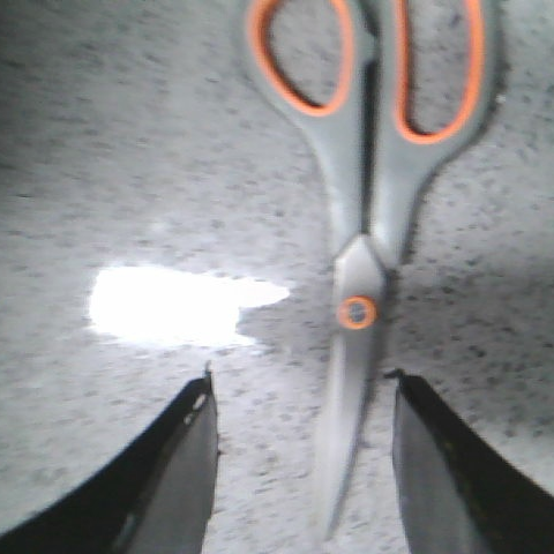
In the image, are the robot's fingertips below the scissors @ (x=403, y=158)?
yes
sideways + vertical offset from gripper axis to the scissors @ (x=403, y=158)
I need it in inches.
1.2 right; 1.6 up
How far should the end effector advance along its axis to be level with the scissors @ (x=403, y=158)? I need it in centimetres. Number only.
7.4
